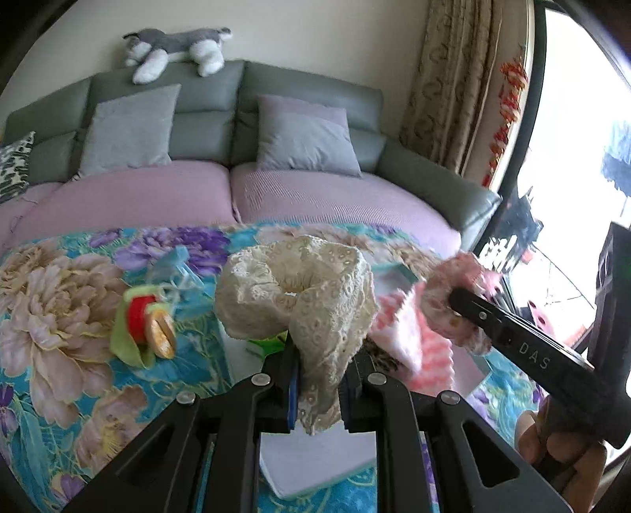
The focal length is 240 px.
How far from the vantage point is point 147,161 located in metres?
0.61

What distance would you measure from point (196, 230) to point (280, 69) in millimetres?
995

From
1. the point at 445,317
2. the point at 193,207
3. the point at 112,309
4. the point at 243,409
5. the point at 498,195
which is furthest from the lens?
the point at 498,195

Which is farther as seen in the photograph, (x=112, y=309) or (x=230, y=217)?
(x=230, y=217)

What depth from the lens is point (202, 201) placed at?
0.52m

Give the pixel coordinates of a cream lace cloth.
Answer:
(300,288)

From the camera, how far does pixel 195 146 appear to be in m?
0.78

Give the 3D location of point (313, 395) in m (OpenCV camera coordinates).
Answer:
(0.000, 0.051, 0.090)

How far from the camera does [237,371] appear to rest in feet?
0.71

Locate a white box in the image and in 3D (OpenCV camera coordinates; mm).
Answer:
(316, 462), at (1, 165, 163)

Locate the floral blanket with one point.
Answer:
[59, 316]

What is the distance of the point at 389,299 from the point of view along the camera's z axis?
0.868ft

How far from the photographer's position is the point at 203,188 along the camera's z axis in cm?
56.9

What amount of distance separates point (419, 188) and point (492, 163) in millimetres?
512

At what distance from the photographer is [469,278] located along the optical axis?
161mm

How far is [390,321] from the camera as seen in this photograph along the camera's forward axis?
23.5cm

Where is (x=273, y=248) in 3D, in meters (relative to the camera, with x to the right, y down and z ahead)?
(-0.021, -0.012, 0.120)

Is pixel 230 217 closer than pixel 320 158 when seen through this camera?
Yes

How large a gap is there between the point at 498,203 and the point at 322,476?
110.2 centimetres

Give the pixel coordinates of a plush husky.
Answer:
(178, 47)

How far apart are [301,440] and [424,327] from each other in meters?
0.17
